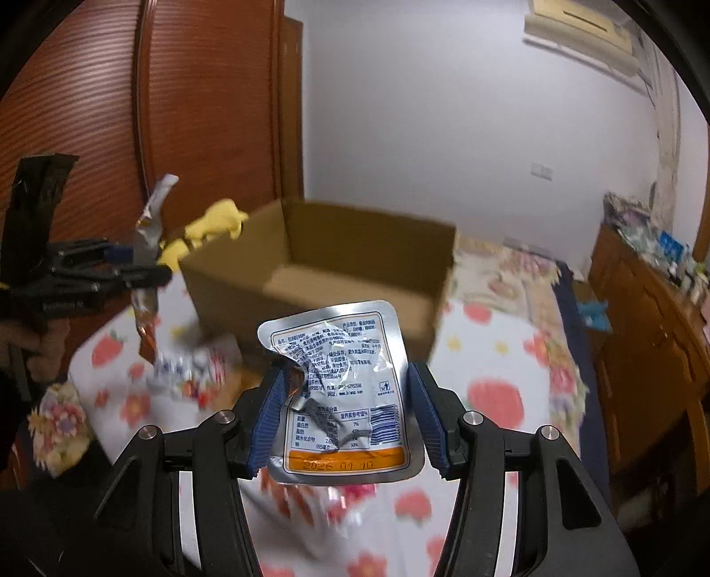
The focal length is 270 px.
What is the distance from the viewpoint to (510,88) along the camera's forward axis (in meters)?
1.186

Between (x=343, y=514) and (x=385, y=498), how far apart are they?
0.142ft

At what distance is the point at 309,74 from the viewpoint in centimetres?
171.4

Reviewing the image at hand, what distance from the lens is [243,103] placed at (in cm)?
90.8

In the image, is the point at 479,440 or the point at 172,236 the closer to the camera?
the point at 479,440

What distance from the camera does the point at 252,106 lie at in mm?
962

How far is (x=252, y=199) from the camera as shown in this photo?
118.8cm

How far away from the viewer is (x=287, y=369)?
0.359ft

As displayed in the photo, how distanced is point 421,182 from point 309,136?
1035mm

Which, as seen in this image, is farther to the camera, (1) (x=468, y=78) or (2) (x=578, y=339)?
(1) (x=468, y=78)

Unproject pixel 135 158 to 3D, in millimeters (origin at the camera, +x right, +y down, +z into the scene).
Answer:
(-714, -455, 628)

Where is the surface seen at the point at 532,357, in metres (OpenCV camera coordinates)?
(0.255, 0.088, 0.308)

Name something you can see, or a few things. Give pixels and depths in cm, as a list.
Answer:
- white sheet [493, 377]: 29.1 cm

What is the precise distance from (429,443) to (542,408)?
0.279 m

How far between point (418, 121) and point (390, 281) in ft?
5.727

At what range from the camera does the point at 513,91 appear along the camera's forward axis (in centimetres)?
118.7

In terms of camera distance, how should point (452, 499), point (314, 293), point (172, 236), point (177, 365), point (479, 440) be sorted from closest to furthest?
1. point (479, 440)
2. point (452, 499)
3. point (177, 365)
4. point (314, 293)
5. point (172, 236)

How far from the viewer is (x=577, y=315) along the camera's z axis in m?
0.810
